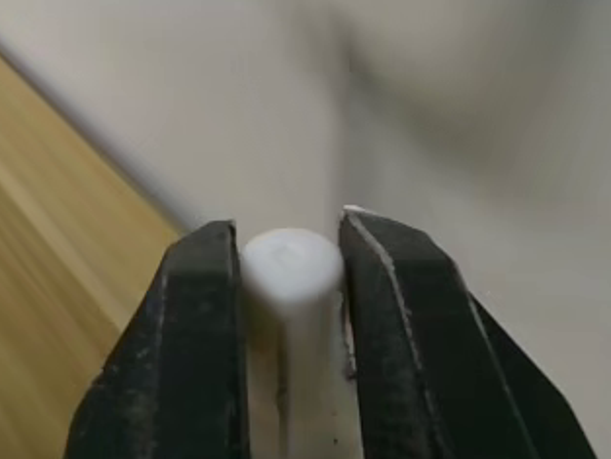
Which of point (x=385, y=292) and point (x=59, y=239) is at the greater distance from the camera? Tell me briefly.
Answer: Of point (x=385, y=292) and point (x=59, y=239), the camera is farther from point (x=59, y=239).
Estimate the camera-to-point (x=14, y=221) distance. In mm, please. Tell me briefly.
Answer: Point (x=14, y=221) appears at a camera distance of 386 mm.
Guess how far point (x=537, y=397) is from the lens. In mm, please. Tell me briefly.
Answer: From the viewpoint of this photo, point (x=537, y=397) is 70 mm away.
